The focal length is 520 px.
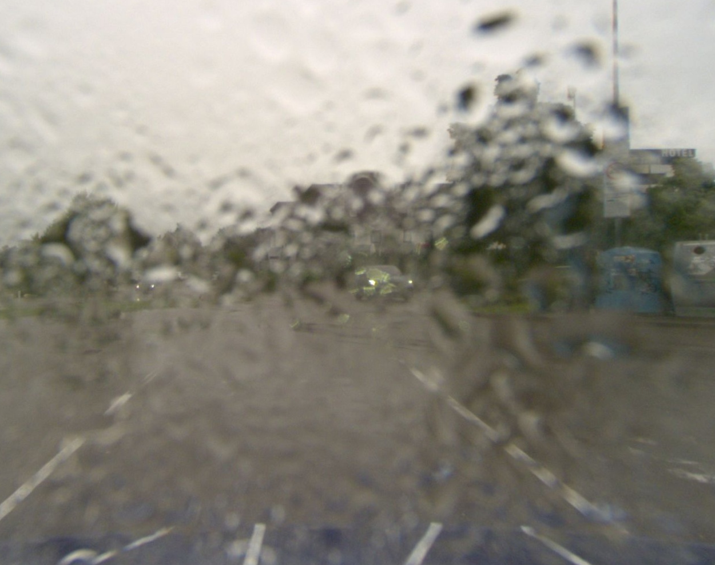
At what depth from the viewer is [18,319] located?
50.1ft

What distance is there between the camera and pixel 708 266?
41.1 ft

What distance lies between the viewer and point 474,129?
59.2 feet

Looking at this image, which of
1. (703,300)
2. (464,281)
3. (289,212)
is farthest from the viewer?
(289,212)

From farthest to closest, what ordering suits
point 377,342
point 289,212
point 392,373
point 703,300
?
point 289,212, point 703,300, point 377,342, point 392,373

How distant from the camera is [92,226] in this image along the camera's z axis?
2216cm

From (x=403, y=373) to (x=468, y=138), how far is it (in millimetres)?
11113

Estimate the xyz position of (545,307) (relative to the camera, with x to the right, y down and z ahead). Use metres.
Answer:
(5.19, 0.71, 16.39)

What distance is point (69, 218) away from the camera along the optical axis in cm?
2339

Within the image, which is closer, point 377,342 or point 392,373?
point 392,373

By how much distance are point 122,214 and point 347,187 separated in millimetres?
45746

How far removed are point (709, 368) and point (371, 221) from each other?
5187cm

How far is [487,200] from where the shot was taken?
1740 cm

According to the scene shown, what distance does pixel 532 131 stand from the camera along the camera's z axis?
17275 millimetres

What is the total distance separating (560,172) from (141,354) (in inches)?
500

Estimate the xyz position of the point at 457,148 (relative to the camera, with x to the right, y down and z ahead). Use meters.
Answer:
(2.99, -4.32, 17.48)

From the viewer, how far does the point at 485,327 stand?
44.7ft

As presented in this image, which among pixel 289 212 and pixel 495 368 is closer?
pixel 495 368

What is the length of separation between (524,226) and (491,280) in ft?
79.2

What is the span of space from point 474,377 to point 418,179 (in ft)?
204

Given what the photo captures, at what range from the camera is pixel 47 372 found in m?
7.72

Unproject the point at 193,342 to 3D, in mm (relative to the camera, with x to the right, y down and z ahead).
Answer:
(-3592, 1286, 10807)

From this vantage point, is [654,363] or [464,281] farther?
[464,281]
